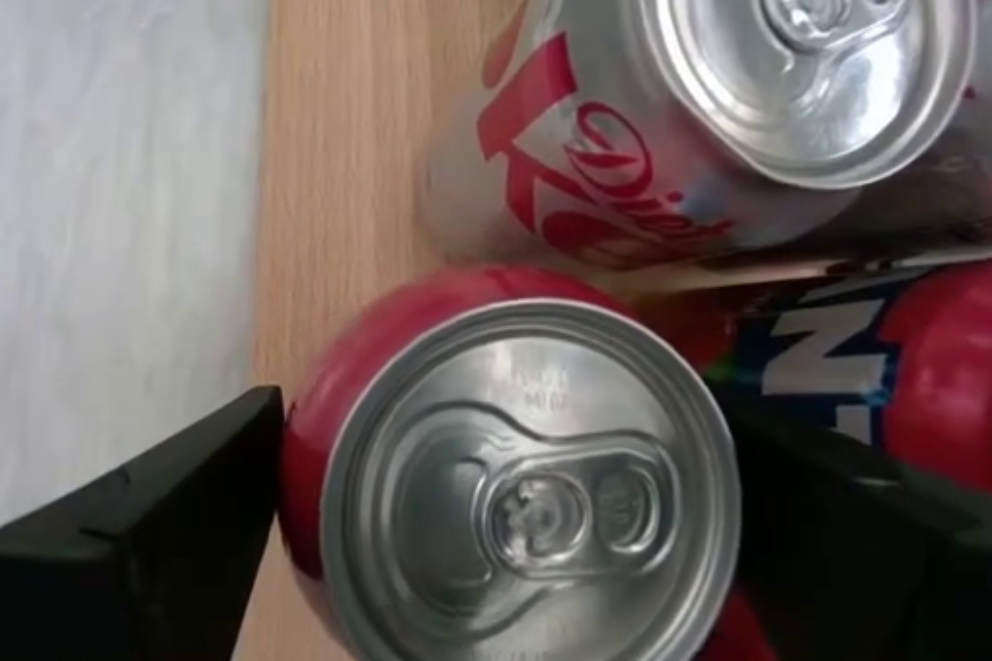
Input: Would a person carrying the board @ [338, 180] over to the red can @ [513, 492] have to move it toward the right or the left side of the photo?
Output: right
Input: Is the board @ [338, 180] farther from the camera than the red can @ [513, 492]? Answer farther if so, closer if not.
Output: farther
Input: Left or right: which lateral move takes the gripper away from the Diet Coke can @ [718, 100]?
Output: left
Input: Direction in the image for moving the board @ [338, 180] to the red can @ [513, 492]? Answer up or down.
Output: down
